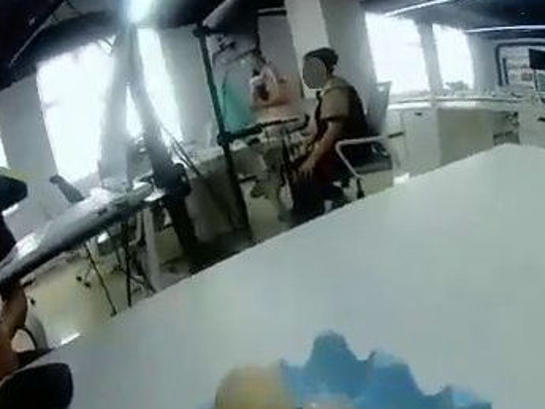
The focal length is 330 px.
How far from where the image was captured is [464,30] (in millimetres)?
4767

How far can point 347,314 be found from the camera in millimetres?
246

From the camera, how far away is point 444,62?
4.930 m

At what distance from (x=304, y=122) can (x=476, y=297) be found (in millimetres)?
2328

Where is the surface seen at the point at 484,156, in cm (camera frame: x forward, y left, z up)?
(64.9, -47.1, 13.3)

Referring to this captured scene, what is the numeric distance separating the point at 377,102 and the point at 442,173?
1.470m

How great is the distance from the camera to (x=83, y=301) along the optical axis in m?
2.326

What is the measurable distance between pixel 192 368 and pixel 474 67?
6.494m

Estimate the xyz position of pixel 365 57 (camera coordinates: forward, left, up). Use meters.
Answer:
(4.012, -1.130, 1.992)

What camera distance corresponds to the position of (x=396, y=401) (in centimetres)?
13.1

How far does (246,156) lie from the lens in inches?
76.74

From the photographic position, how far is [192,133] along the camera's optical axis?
4.352 metres

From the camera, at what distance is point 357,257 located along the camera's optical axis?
332 mm

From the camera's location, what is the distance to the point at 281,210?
217.8cm

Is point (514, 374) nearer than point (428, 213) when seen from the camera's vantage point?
Yes

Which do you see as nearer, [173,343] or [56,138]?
[173,343]

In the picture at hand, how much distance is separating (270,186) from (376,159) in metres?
0.753

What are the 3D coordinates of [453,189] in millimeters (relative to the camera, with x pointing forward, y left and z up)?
(470, -281, 34)

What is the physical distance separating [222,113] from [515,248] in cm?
149.4

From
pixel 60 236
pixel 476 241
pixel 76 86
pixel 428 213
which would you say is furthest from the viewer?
pixel 76 86

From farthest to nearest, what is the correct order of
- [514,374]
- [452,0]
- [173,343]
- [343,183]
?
[452,0], [343,183], [173,343], [514,374]

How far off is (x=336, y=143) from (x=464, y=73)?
192.51 inches
